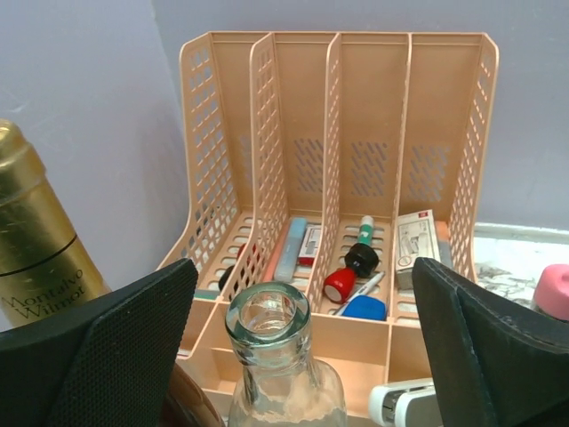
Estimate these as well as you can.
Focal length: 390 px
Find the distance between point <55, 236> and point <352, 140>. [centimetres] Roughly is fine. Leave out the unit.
43
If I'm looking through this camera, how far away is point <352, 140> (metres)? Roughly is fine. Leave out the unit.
0.51
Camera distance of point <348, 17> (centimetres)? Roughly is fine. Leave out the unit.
45
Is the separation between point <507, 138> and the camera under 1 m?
yes
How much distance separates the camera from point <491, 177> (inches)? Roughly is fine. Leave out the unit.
20
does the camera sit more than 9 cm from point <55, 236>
yes
